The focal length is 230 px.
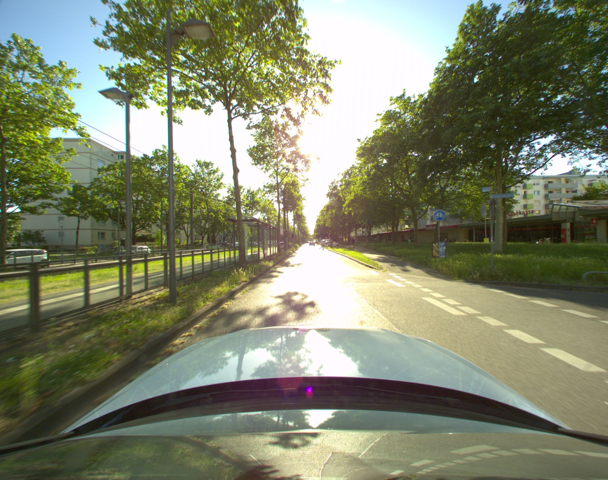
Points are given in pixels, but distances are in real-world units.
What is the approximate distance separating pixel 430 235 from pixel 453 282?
184 feet

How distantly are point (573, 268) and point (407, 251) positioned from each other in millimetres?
10315

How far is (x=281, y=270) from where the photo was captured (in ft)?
39.3

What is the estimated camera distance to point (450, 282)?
802 cm

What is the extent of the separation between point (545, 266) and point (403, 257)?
825cm

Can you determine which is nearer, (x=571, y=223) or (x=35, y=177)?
(x=35, y=177)

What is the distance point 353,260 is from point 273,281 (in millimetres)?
9976

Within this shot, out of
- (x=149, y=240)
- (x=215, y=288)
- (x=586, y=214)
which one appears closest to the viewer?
(x=215, y=288)

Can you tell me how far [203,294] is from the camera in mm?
5747

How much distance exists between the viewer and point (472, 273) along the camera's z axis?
8.66 metres

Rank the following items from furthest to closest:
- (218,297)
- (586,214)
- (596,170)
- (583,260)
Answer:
(586,214) → (596,170) → (583,260) → (218,297)

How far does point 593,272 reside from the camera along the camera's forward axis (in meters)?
7.32

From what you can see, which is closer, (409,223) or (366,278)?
(366,278)

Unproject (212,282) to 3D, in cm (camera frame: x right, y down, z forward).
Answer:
(-302, 136, 714)

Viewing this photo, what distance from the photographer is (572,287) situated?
269 inches

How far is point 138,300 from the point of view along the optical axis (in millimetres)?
4858

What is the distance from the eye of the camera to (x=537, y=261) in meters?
9.14

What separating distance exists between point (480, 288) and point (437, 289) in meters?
1.43

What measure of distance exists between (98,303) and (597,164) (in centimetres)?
3338

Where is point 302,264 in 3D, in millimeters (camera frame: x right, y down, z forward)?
(-412, 1665, 15009)

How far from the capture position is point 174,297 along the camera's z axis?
500cm

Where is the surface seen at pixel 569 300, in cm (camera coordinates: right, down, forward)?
(625, 145, 544)

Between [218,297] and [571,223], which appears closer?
[218,297]
